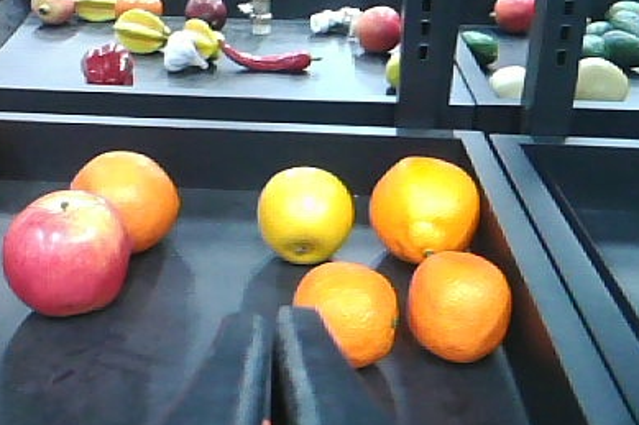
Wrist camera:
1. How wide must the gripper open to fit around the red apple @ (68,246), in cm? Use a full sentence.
In reality, the red apple @ (68,246) is 9.3 cm wide.
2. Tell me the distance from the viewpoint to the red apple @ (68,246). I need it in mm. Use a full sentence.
The z-distance from the camera to the red apple @ (68,246) is 587 mm.
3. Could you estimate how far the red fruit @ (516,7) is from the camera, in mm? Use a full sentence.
Seen from the camera, the red fruit @ (516,7) lies at a depth of 1486 mm.
